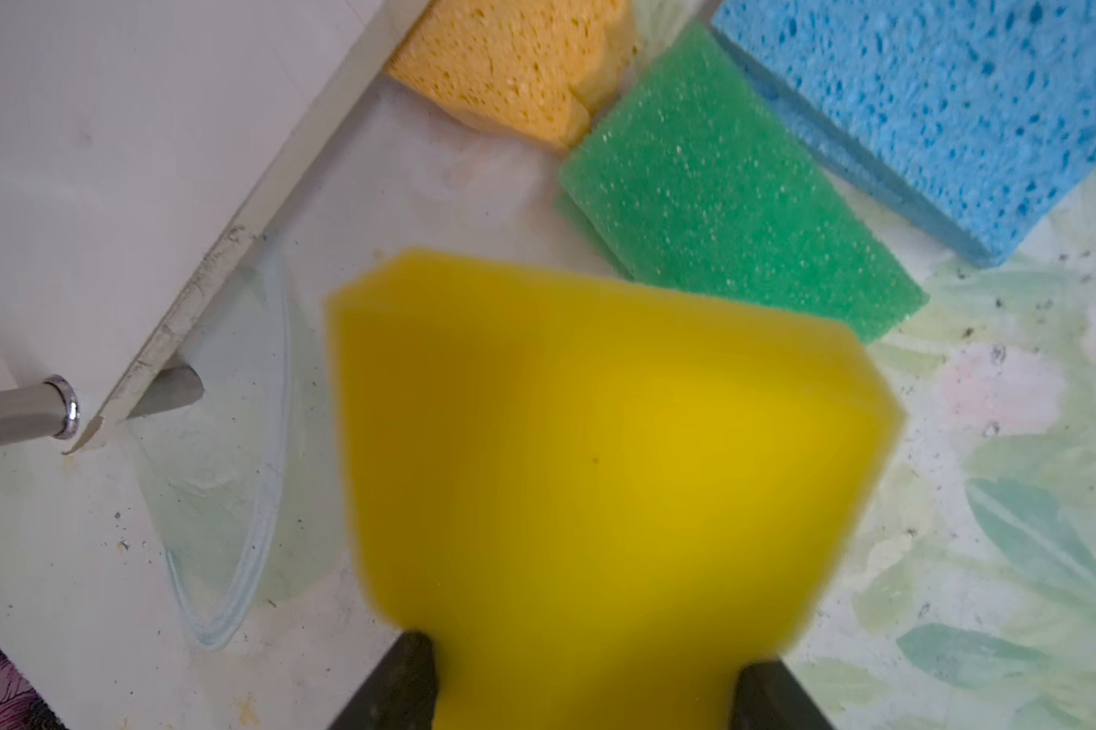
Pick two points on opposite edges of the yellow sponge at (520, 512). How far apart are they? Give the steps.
Real span ≈ 6.8 cm
Edges: (345, 480), (832, 571)
Span in pixels = √((832 - 345)² + (571 - 480)²) = 495 px
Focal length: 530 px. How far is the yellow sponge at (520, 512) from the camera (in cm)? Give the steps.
Distance from the camera = focal length · real span / span in pixels = 530 · 6.8 / 495 = 7.3 cm
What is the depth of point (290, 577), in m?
0.318
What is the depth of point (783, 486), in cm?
6.6
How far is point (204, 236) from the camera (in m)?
0.223
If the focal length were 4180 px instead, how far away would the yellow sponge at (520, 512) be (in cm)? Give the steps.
Distance from the camera = focal length · real span / span in pixels = 4180 · 6.8 / 495 = 57.4 cm
